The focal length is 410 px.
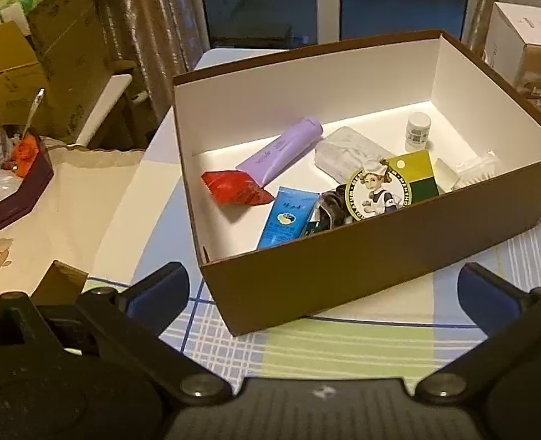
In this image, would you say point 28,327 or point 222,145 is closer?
point 28,327

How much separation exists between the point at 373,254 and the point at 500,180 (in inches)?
4.54

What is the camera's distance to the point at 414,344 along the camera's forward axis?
0.324 meters

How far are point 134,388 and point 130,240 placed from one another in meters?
0.381

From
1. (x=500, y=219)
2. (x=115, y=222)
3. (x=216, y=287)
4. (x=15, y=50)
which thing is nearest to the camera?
(x=216, y=287)

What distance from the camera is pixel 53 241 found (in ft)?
2.546

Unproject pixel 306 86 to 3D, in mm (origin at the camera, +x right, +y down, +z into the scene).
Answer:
(39, -151, 454)

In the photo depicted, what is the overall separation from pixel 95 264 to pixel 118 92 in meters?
0.970

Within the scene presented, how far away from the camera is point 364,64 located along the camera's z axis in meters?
0.449

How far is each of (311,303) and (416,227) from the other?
0.107 meters

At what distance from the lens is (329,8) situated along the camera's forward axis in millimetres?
1542

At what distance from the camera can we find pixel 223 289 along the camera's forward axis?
0.285m

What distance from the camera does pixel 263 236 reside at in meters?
0.389

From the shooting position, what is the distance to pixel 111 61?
1315 mm

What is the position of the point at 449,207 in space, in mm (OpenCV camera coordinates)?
(133, -7, 288)

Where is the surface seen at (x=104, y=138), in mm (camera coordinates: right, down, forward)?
(-562, -253, 1290)

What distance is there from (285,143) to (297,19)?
1.525 m

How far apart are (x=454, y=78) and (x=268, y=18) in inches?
61.32

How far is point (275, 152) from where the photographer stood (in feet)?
1.501

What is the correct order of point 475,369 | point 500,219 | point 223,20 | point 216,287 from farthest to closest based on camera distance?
point 223,20, point 500,219, point 216,287, point 475,369

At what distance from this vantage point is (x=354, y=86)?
18.50 inches

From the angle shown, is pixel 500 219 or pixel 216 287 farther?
pixel 500 219

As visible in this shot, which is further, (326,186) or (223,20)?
(223,20)
